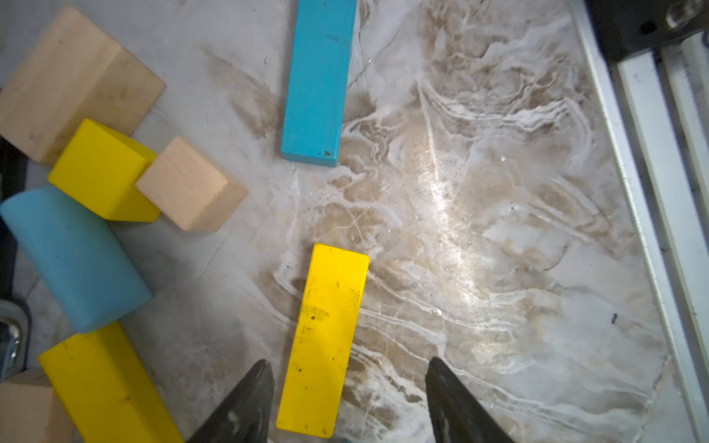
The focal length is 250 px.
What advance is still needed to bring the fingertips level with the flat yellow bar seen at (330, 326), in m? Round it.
About 0.03 metres.
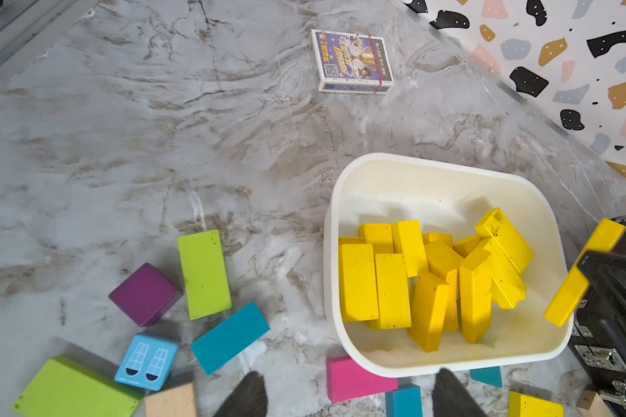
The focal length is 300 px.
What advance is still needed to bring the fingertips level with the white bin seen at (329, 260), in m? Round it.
About 0.12 metres.
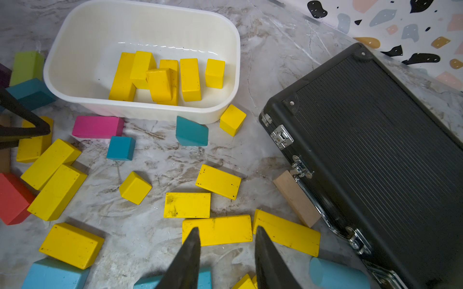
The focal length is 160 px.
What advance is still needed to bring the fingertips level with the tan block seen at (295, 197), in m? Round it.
About 0.11 metres.
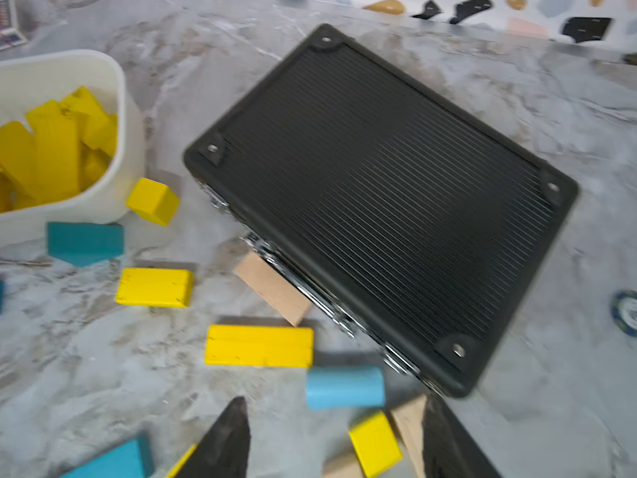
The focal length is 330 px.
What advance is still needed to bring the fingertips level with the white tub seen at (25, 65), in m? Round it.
About 0.29 metres.
